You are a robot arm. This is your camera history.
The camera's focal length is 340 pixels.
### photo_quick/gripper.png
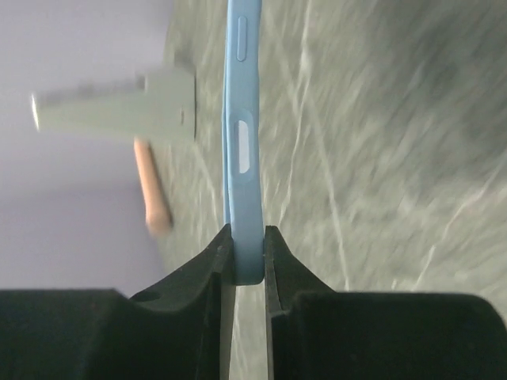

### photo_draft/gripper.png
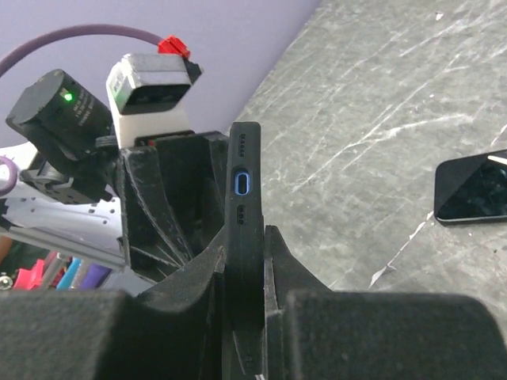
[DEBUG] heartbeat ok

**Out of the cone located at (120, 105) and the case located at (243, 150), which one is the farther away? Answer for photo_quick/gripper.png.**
The cone.

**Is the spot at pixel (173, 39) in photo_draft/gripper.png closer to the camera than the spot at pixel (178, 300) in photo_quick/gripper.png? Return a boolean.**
False

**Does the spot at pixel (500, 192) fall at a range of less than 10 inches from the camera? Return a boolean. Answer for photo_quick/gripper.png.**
True

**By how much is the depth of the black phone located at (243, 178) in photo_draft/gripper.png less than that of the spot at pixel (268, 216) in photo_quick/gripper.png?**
9.8 inches.

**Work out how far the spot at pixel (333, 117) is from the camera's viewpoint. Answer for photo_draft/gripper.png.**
Approximately 20.7 inches.

